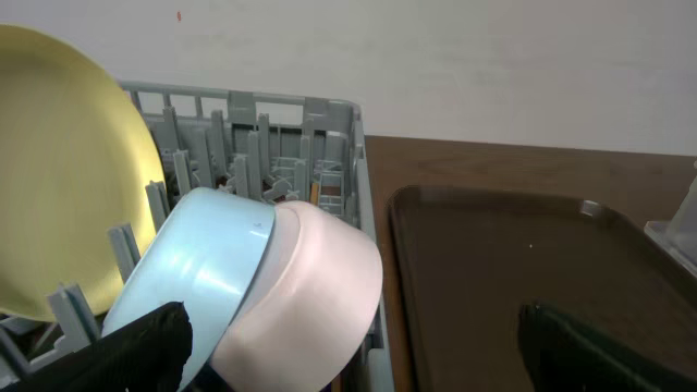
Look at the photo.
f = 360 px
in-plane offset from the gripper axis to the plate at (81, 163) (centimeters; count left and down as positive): [+20, +2]
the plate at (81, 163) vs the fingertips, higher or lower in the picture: higher
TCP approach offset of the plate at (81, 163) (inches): 7
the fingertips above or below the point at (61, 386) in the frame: above
